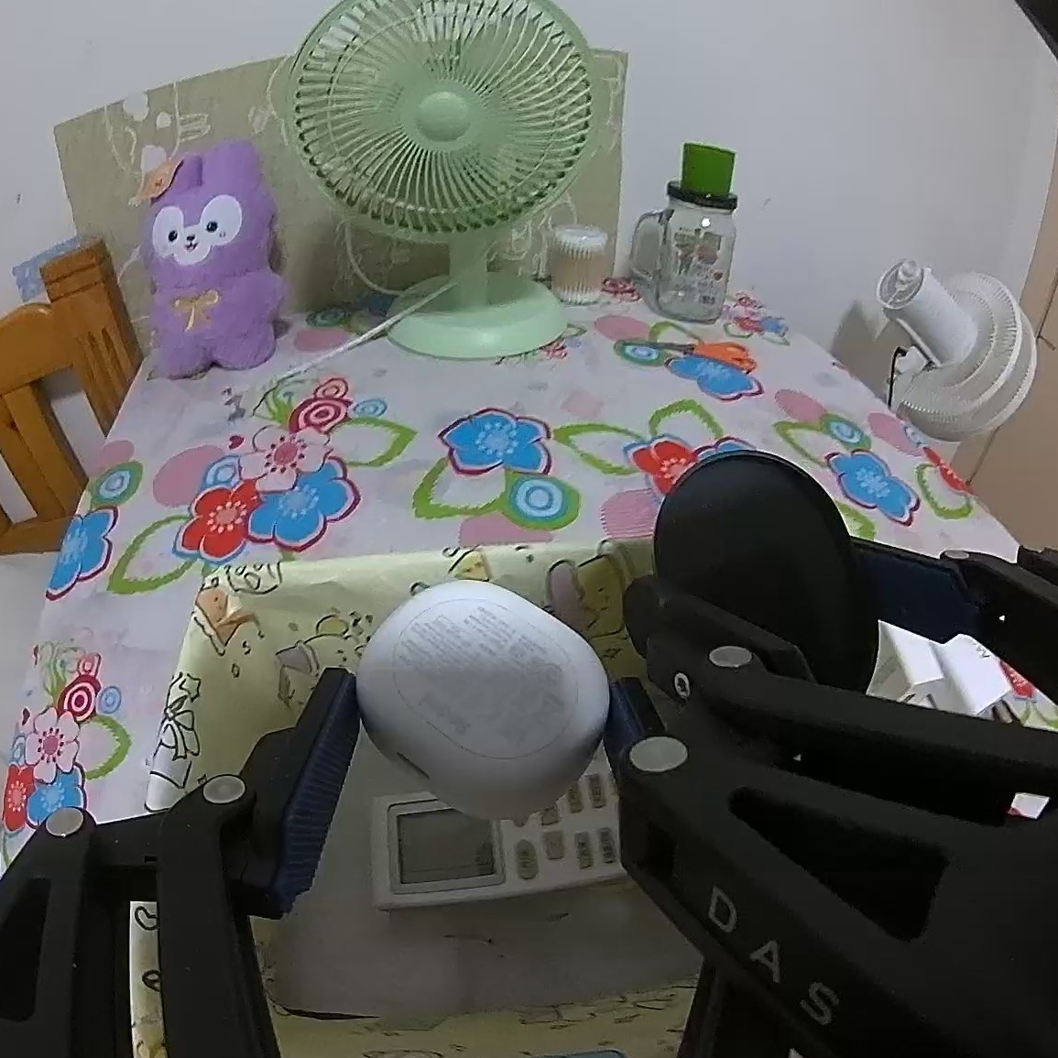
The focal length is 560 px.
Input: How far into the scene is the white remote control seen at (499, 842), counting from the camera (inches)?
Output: 6.7 in
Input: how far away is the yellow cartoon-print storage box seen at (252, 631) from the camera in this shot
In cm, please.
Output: 18.3 cm
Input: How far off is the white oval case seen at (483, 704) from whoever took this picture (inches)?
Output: 4.1 in
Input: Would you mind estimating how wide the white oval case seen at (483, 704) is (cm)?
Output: 5.1 cm
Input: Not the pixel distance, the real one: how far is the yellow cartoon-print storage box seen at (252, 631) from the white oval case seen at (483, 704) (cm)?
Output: 11.1 cm
